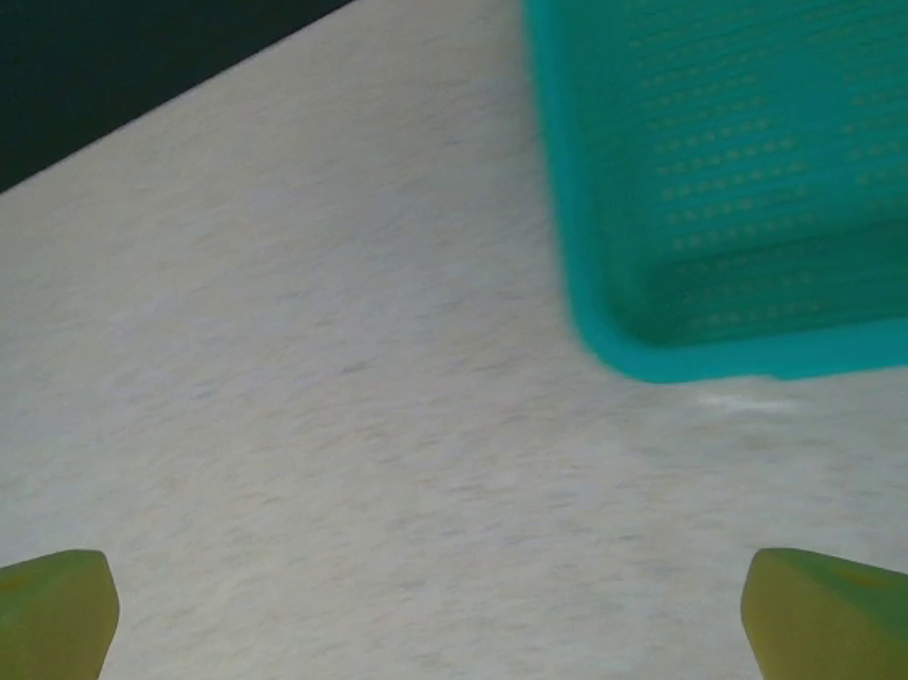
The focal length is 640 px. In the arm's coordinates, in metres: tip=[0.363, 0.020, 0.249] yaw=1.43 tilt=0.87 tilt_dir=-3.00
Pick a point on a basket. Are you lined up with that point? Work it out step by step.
Basket: at (741, 161)
Where the gripper would land if lowered vertically: (584, 584)
Error right in the picture ≈ 0.103 m
Error up in the picture ≈ 0.207 m
Picture right, in the arm's axes = (cos(yaw), sin(yaw)) = (cos(1.43), sin(1.43)) = (0.140, 0.990)
Picture up, in the arm's axes = (-sin(yaw), cos(yaw)) = (-0.990, 0.140)
Move = error right · picture right + error up · picture up = 0.103 · (0.140, 0.990) + 0.207 · (-0.990, 0.140) = (-0.191, 0.131) m
Goal = tip + move = (0.363, 0.020) + (-0.191, 0.131) = (0.172, 0.151) m
Distance to move = √((-0.191)² + 0.131²) = 0.232 m
Lined up (within 0.02 m)? 0.232 ≥ 0.02, so no
